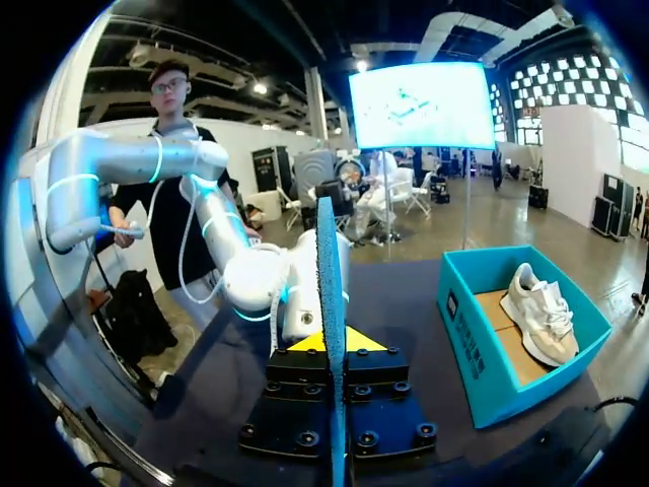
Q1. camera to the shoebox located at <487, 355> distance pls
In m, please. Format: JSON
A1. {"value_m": 0.23}

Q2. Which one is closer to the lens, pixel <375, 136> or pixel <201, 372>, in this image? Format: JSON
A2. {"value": "pixel <201, 372>"}

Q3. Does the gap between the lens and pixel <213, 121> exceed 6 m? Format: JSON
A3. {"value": false}

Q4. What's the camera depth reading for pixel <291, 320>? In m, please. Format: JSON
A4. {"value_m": 0.28}

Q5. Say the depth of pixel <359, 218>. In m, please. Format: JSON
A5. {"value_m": 2.80}

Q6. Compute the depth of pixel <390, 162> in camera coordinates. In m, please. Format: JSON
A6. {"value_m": 2.35}

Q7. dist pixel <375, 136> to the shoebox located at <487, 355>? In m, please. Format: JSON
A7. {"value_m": 1.55}

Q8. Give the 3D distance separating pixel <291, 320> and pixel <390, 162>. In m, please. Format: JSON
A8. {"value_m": 2.46}

